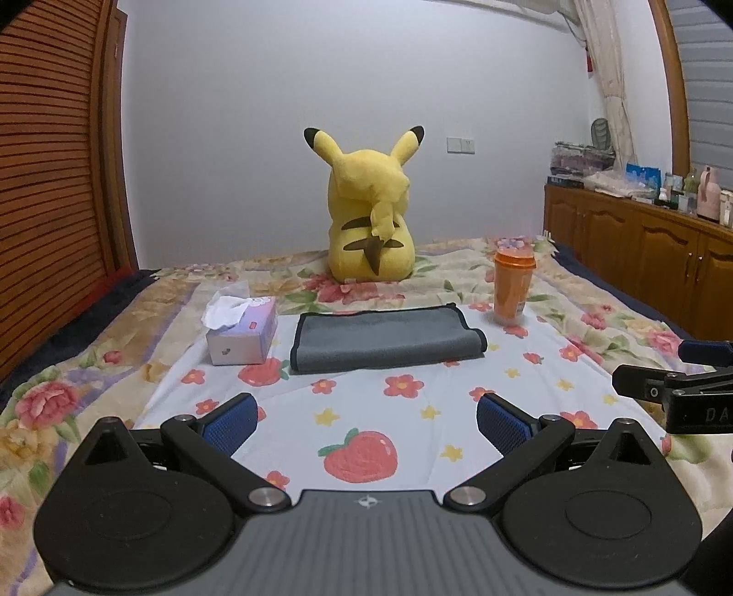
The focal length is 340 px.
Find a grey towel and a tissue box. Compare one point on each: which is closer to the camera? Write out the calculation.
Grey towel: at (436, 333), depth: about 55.8 cm
Tissue box: at (245, 342), depth: about 49.1 cm
Compare the depths: 49.1 < 55.8
Closer: tissue box
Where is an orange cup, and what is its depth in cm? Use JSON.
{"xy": [515, 266], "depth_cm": 55.6}
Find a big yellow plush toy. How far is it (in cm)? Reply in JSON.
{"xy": [370, 243], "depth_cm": 81.8}
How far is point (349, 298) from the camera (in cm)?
78.8
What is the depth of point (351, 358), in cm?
48.8
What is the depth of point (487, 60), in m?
1.487
